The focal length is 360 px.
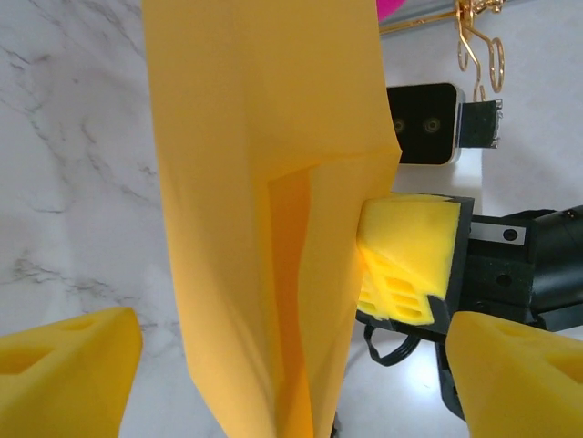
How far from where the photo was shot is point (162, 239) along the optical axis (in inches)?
12.37

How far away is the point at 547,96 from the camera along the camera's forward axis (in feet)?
2.113

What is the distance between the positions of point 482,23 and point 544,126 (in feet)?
0.770

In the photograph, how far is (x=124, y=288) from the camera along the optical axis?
26.7 centimetres

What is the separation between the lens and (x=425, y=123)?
18.7 centimetres

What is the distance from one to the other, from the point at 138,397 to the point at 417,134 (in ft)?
0.888

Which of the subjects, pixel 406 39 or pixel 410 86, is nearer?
pixel 410 86

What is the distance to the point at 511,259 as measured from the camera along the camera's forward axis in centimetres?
16.9

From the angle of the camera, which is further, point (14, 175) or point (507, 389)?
point (14, 175)

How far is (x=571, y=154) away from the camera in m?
0.625

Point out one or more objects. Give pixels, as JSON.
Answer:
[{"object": "folded sheet", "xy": [264, 182]}]

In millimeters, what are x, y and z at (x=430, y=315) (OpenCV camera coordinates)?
(52, 36, 132)

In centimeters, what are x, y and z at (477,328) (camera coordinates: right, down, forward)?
(4.2, 2.5, 8.0)

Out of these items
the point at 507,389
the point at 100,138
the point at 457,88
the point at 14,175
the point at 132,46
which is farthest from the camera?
the point at 132,46

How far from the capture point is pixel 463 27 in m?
0.412

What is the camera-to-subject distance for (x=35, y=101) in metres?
0.217

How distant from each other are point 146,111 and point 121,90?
29mm

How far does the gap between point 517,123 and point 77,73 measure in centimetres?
70.8
